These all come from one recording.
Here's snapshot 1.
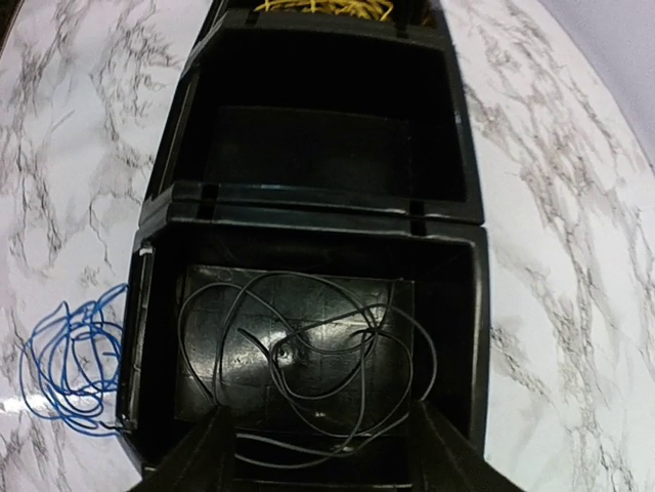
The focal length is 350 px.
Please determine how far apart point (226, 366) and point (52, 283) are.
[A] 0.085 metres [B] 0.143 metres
[B]
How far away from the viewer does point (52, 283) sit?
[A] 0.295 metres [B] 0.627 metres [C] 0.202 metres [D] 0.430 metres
[C]
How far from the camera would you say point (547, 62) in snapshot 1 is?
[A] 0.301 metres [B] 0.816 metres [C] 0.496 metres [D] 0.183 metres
[A]
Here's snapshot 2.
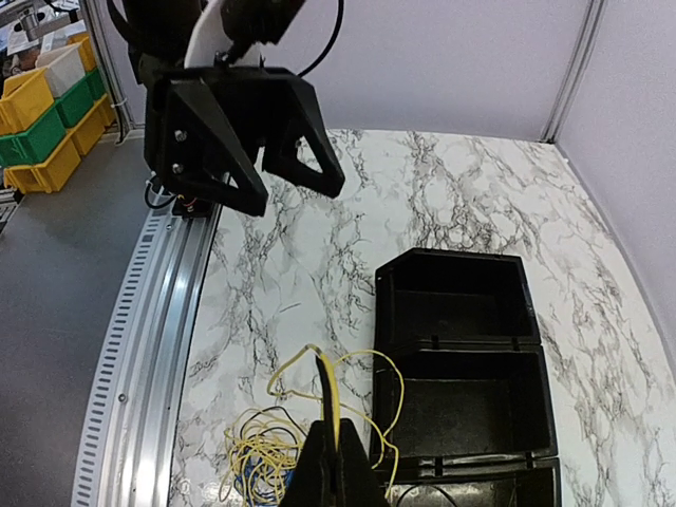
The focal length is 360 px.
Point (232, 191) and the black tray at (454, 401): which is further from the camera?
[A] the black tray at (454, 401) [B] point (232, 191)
[A]
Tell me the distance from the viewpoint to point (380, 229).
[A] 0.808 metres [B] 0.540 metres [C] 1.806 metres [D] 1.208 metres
[B]
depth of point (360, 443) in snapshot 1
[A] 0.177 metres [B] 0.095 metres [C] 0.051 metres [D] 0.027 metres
[A]
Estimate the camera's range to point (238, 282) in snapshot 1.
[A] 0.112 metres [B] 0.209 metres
[B]
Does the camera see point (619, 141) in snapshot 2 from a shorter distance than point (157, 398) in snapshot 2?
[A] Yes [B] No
[B]
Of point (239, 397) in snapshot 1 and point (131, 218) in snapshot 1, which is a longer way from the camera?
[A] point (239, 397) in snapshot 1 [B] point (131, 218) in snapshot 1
[B]
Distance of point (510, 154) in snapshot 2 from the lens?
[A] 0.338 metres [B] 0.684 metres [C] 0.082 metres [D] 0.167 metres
[B]
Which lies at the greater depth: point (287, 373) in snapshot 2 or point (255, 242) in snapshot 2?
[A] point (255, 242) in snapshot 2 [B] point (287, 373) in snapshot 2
[A]
